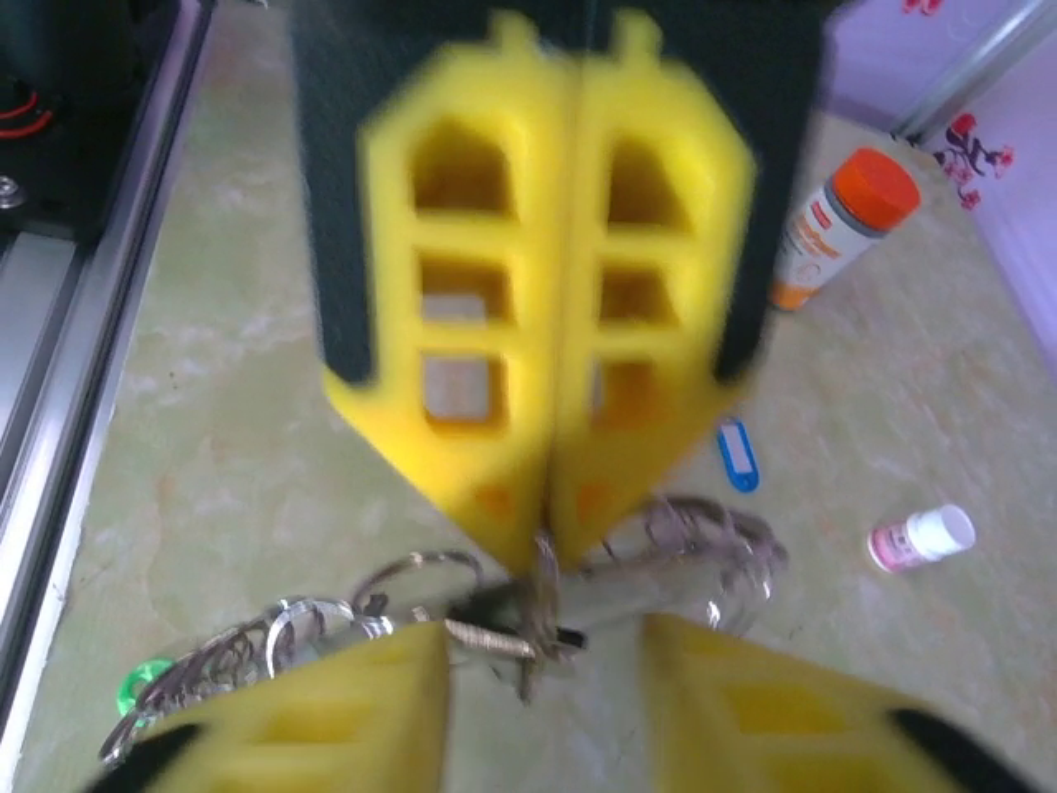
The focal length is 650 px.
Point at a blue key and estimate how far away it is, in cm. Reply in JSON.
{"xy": [737, 455], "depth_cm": 37.8}
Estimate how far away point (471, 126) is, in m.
0.063
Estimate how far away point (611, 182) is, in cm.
7.6
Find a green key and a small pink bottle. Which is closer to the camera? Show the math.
Green key: at (144, 681), depth ≈ 22.6 cm
Small pink bottle: at (919, 537), depth ≈ 35.9 cm
Comparison: 22.6 < 35.9
Closer to the camera: green key
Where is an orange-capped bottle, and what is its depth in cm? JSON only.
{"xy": [833, 223], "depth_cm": 39.8}
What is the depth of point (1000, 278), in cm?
62.8
